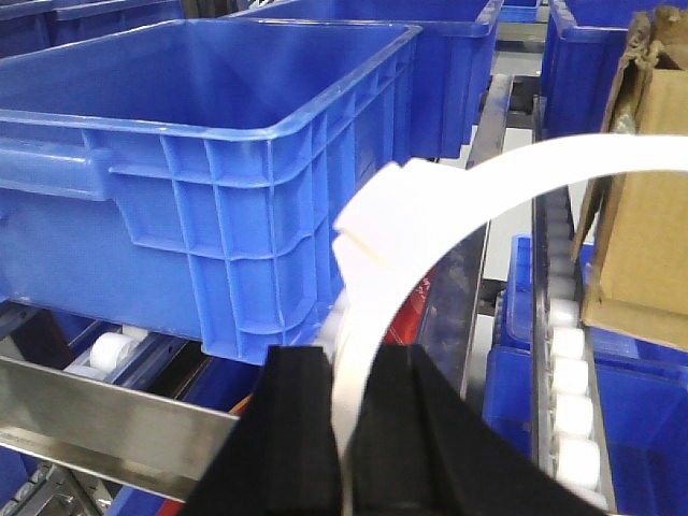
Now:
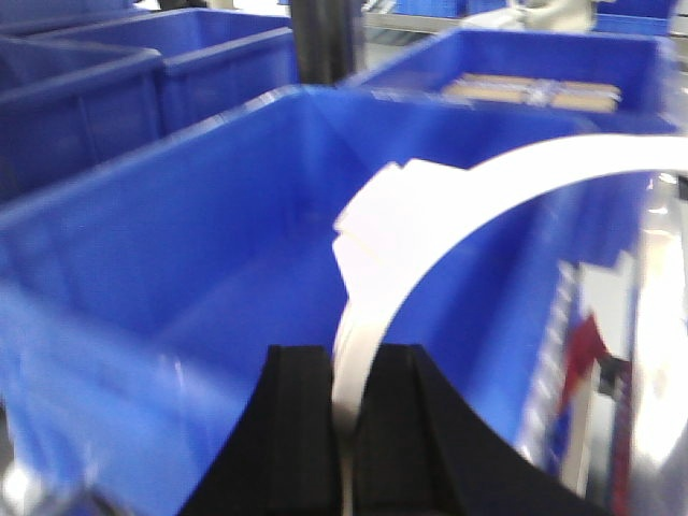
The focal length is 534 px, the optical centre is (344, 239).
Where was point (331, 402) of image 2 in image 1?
on the gripper
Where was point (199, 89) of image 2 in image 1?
[91, 36]
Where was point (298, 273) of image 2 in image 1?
hidden
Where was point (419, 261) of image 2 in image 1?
on the gripper
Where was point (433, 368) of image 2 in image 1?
on the gripper
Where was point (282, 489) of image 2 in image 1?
on the gripper
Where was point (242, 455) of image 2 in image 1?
on the gripper
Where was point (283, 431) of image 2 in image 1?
on the gripper
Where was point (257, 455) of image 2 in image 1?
on the gripper
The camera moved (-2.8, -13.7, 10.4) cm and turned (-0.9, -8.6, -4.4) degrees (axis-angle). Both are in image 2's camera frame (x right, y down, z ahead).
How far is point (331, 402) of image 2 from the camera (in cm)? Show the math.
Same point in image 1: it moves with the camera, so can't triangulate
Depth ≈ 9.8 cm
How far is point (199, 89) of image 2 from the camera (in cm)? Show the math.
Same point in image 1: (91, 36)
Lens distortion: small
Without the rotation = (91, 36) rotated by (0.9, 8.6, 4.4) degrees = (197, 23)
Parallax in y = 23 - 89 = -66 px
Pixels from centre = 23 - 239 = -216 px
Depth = (focal length × move down - pixels from centre × move ahead) / parallax = (534 × (-13.7) - (-216) × 10.4) / (-66) = (-7315.8 - (-2246.4)) / (-66) = -5069.4 / (-66) = 76.8 cm
